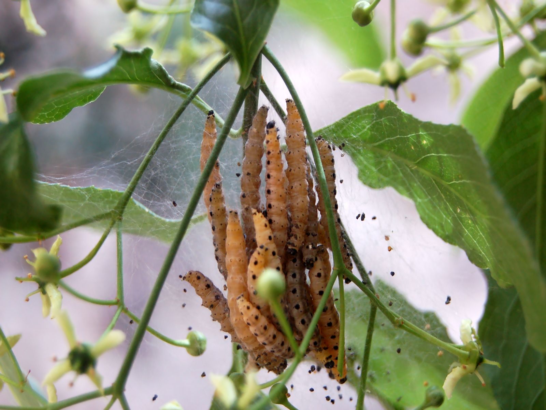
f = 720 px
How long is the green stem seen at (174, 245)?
0.035 metres.
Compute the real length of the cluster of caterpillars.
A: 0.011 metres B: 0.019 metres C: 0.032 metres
C
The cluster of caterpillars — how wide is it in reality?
0.020 metres.
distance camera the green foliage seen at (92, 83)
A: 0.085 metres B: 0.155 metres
A
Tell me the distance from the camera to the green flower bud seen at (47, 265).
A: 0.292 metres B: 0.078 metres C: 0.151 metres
B
